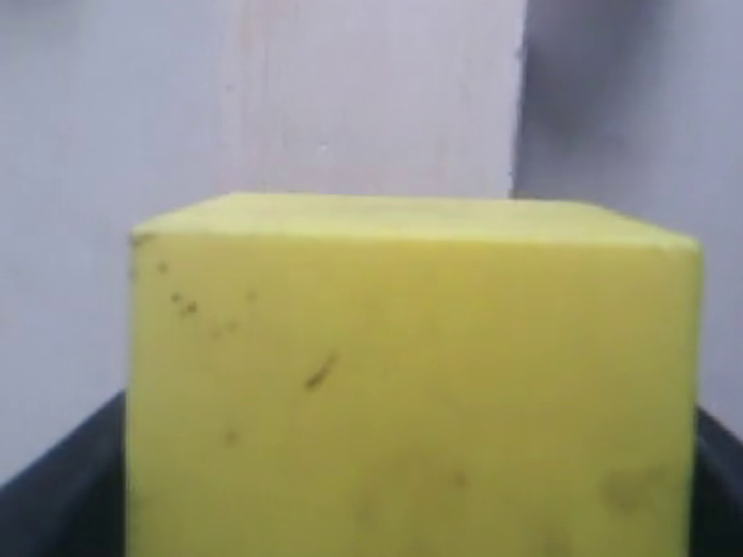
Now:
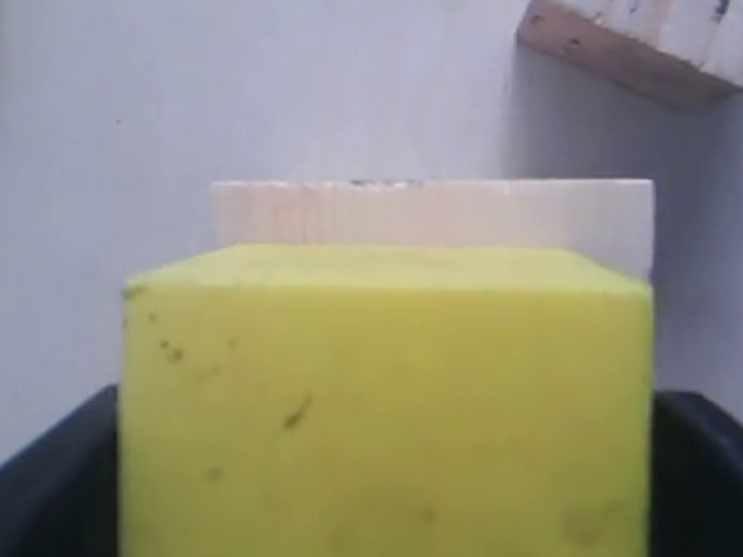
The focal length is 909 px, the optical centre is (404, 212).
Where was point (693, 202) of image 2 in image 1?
[617, 58]
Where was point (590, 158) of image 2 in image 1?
[539, 17]
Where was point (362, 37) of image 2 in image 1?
out of view
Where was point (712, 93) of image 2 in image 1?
out of view
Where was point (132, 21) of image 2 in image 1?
out of view
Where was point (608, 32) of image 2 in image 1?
out of view
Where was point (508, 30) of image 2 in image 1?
out of view
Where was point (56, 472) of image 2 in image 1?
on the gripper
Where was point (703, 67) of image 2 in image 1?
out of view
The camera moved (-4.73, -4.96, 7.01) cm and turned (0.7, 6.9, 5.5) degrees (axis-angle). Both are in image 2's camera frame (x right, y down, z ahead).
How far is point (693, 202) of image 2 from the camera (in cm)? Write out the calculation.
Match in image 1: (617, 58)
Lens distortion: small
Without the rotation = (617, 58) rotated by (-0.7, -6.9, -5.5) degrees = (489, 58)
Disparity in x = 489 − 693 = -204 px
Pixels from centre = 489 − 404 = 85 px
Depth = (focal length × move right − pixels from centre × move ahead) ÷ disparity = (909 × (-4.73) − 85 × 7.01) ÷ (-204) = (-4299.57 − 595.85) ÷ (-204) = -4895.42 ÷ (-204) = 24.0 cm
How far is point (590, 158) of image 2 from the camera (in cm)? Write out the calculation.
Match in image 1: (539, 17)
Lens distortion: small
Without the rotation = (539, 17) rotated by (-0.7, -6.9, -5.5) degrees = (410, 24)
Disparity in x = 410 − 590 = -180 px
Pixels from centre = 410 − 404 = 6 px
Depth = (focal length × move right − pixels from centre × move ahead) ÷ disparity = (909 × (-4.73) − 6 × 7.01) ÷ (-180) = (-4299.57 − 42.06) ÷ (-180) = -4341.63 ÷ (-180) = 24.1 cm
